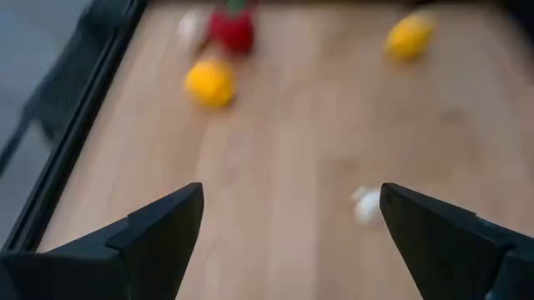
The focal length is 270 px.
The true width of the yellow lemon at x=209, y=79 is 6.0 centimeters.
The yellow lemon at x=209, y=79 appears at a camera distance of 32.9 centimeters.
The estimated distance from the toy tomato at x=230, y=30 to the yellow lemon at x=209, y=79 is 8.1 centimeters.
